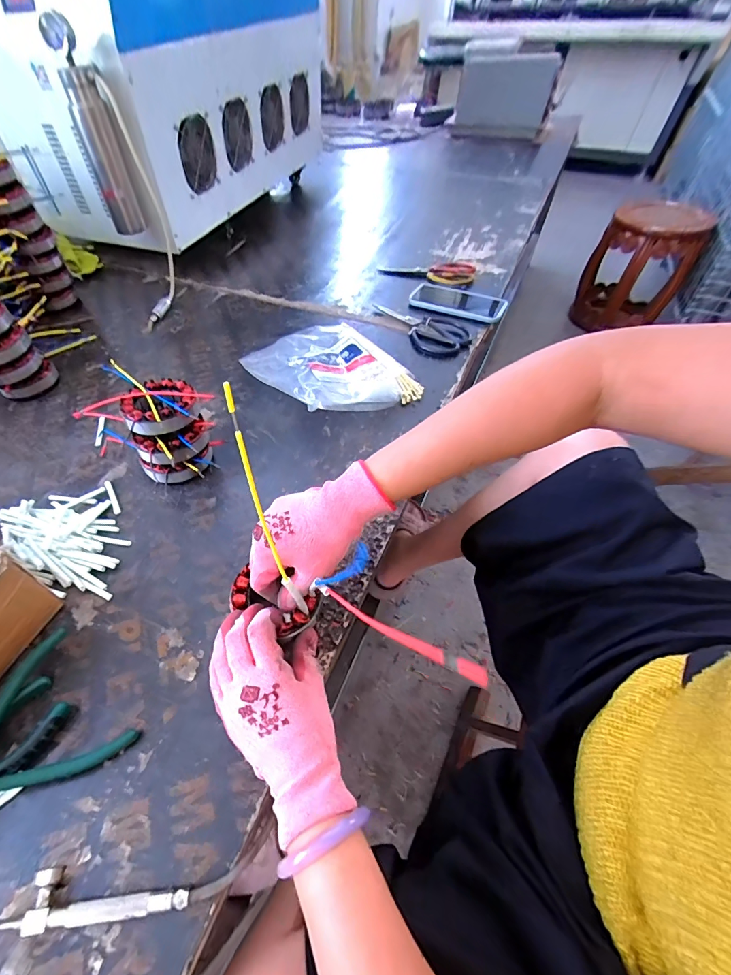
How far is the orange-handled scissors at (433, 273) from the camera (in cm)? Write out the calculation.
Edge pixels: (378, 271), (476, 271)
Actual size parallel to the image plane ≈ 20.7 cm
Size in pixels = 476 − 378 = 98 px
Focal length ≈ 390 px
Depth = focal length × actual size ÷ size in pixels = 390 × 20.7 ÷ 98 = 82.4 cm
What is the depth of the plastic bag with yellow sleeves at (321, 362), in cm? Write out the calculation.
Edge pixels: (241, 359), (423, 391)
Actual size parallel to the image plane ≈ 28.3 cm
Size in pixels = √((423 − 241)² + (391 − 359)²) = 185 px
Depth = focal length × actual size ÷ size in pixels = 390 × 28.3 ÷ 185 = 59.7 cm
